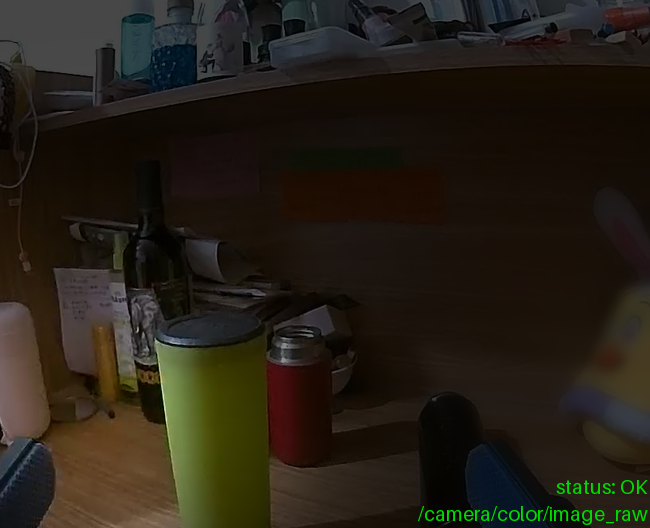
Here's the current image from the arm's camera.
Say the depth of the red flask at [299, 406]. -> 16.9 inches.
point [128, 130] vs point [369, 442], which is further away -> Point [128, 130].
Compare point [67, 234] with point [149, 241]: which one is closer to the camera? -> Point [149, 241].
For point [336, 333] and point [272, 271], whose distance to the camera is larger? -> Point [272, 271].
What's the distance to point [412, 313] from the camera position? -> 23.5 inches.
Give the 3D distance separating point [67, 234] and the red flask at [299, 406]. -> 15.9 inches.
